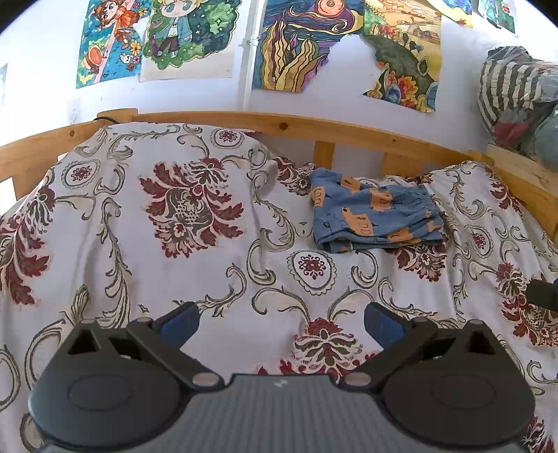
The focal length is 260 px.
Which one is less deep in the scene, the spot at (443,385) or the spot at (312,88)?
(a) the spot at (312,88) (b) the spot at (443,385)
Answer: (b)
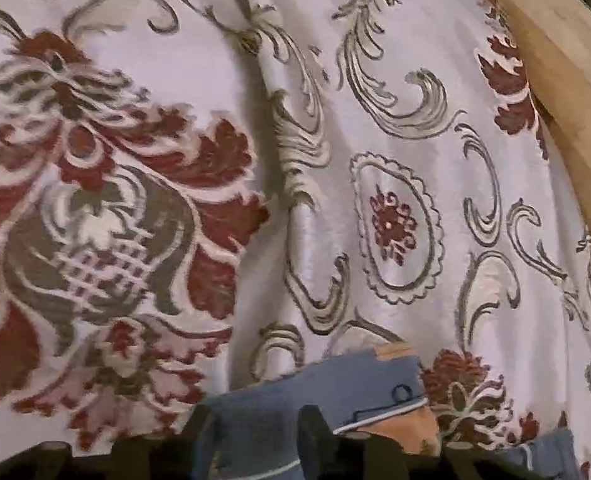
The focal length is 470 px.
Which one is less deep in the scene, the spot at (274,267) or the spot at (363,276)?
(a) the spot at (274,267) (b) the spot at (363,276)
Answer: (a)
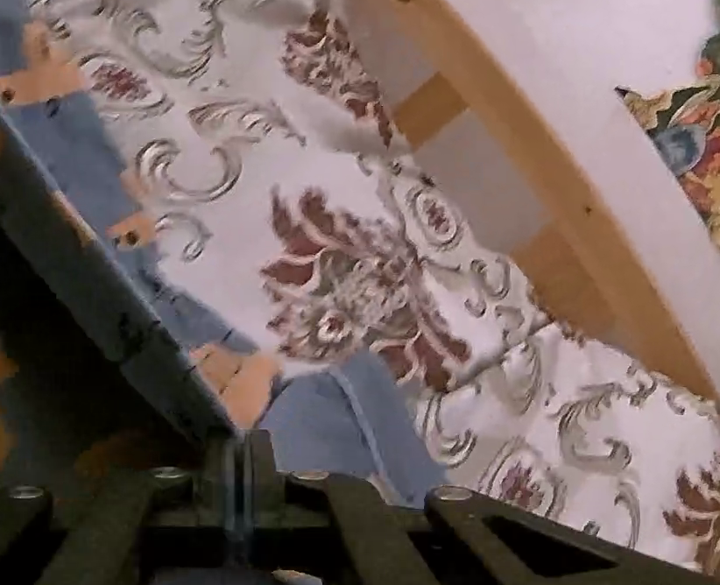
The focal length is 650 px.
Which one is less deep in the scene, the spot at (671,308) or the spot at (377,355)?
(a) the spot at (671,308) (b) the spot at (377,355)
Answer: (b)
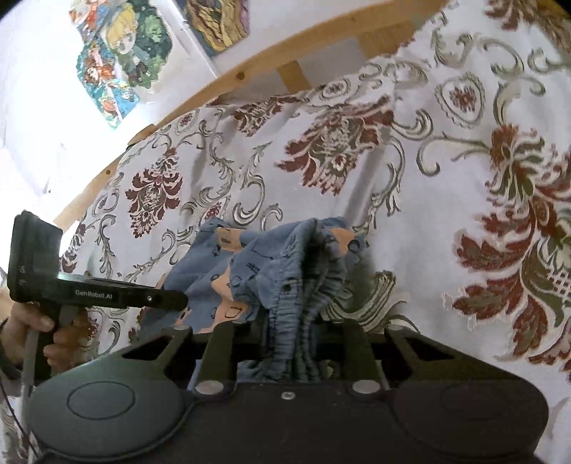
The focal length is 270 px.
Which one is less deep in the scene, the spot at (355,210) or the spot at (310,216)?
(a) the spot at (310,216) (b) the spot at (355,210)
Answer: (b)
